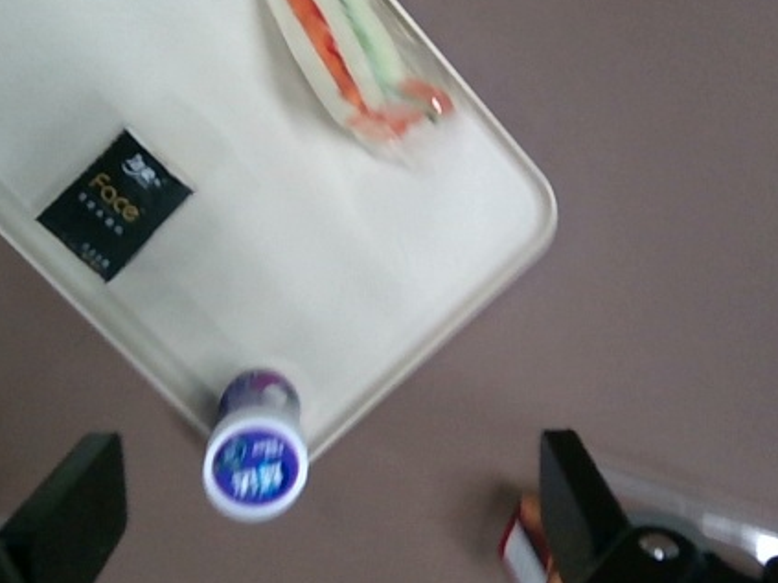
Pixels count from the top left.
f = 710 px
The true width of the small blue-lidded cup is 0.052 m.
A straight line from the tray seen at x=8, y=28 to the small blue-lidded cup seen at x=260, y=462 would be 0.285 m long.
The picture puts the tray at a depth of 0.409 m.
